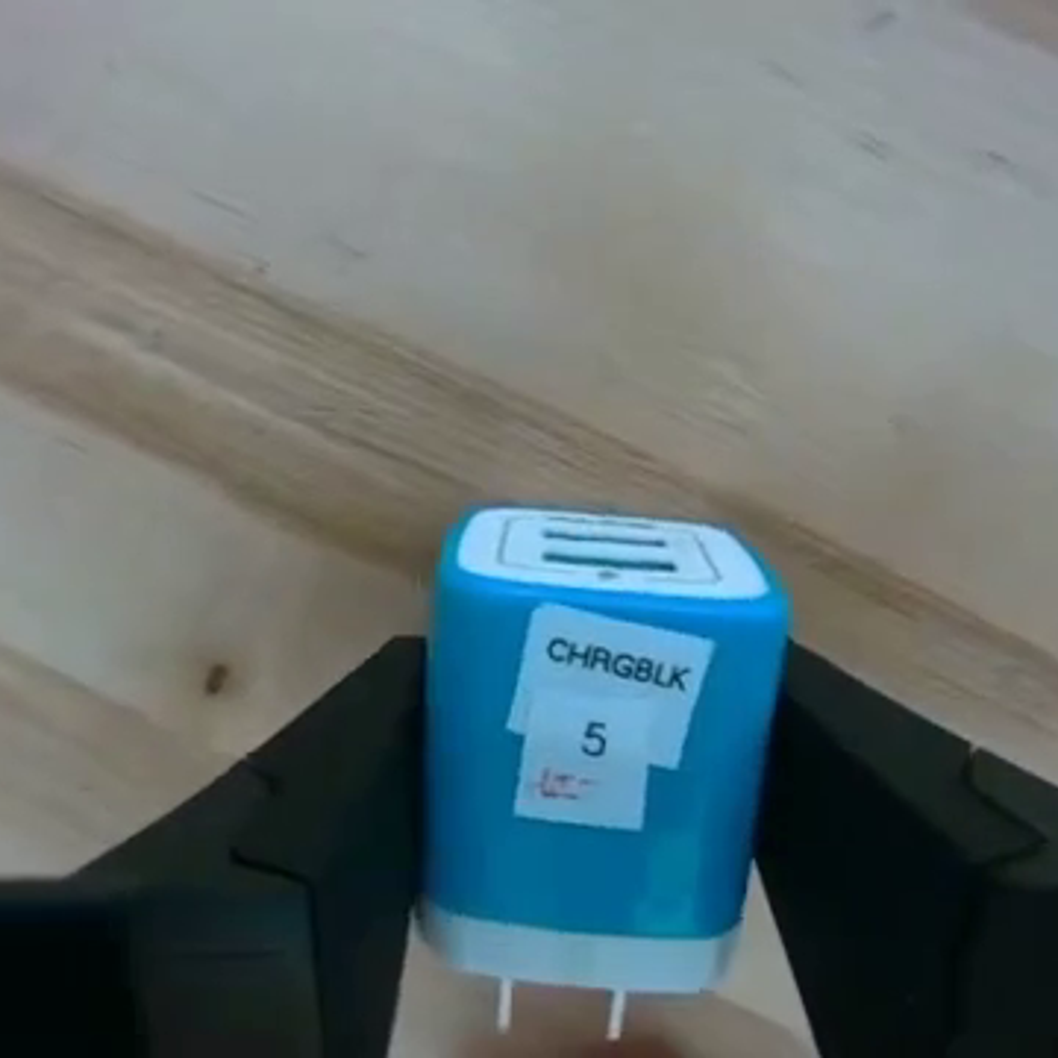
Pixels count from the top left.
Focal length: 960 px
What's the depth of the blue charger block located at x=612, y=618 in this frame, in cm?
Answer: Maybe 8.4 centimetres.
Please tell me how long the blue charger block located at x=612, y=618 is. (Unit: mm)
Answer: I make the blue charger block located at x=612, y=618 about 46 millimetres.
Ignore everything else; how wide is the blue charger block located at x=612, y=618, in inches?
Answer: 1.2 inches or so.
